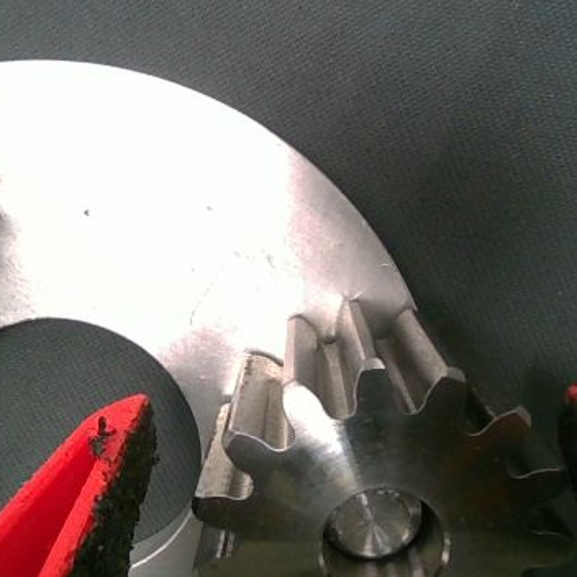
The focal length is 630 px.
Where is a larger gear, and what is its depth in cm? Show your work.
Position in the image: (364, 508)
Edge pixels: (202, 477), (563, 477)
Span in pixels = 563 - 202 = 361 px
Real span ≈ 4.9 cm
Depth = focal length × real span / span in pixels = 630 × 4.9 / 361 = 8.6 cm
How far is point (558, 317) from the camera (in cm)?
11.7
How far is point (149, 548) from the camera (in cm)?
12.2
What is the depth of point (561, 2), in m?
0.109
